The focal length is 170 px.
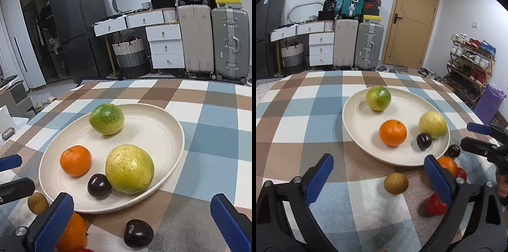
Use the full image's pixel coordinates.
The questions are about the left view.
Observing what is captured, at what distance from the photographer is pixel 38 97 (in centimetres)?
279.5

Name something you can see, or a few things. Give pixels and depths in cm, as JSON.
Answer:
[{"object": "green citrus", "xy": [107, 119], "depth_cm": 26.2}, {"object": "dark plum", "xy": [99, 186], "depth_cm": 17.6}, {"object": "yellow fruit", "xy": [129, 169], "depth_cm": 15.9}, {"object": "cream plate", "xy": [162, 129], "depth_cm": 25.9}, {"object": "brown fruit", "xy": [38, 202], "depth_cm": 17.2}]

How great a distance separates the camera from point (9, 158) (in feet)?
0.70

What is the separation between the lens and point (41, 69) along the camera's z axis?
2.93m

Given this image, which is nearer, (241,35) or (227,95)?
(227,95)

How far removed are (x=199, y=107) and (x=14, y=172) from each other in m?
0.38

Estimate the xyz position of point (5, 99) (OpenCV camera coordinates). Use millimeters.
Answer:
(-1049, -267, 1180)

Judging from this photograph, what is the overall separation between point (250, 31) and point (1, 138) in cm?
250.2

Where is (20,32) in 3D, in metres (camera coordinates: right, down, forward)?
(-2.128, -1.928, 2.502)

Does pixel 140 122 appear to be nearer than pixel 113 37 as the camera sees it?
Yes

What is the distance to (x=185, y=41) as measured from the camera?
1.53 metres

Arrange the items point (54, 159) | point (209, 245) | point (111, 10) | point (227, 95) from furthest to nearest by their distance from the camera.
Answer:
1. point (111, 10)
2. point (227, 95)
3. point (54, 159)
4. point (209, 245)

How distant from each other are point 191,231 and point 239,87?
363 mm

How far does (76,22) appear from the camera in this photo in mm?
1864

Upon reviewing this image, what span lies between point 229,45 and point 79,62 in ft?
6.33

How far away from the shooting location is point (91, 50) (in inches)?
80.77

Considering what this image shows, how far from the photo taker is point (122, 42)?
78.58 inches

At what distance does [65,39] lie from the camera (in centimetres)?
212.3
